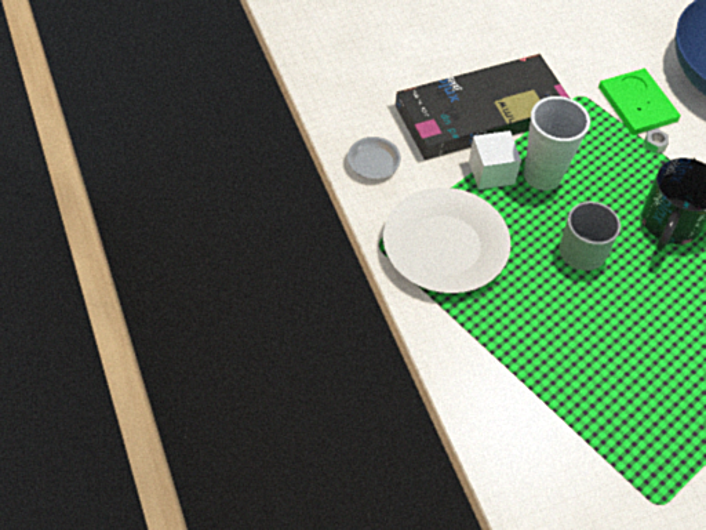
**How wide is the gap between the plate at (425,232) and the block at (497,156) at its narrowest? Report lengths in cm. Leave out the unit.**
2

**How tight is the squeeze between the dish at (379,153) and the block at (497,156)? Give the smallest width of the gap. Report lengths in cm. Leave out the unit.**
8

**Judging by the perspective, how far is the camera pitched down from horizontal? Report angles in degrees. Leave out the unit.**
57

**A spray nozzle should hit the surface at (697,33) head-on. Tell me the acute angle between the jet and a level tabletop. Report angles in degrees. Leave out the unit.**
44

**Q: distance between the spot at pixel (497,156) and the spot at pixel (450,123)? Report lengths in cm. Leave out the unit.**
8

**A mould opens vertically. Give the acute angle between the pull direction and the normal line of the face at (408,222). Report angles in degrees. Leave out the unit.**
25

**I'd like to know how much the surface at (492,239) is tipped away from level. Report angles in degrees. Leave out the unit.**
22

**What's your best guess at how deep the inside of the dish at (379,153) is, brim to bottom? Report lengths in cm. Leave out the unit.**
1

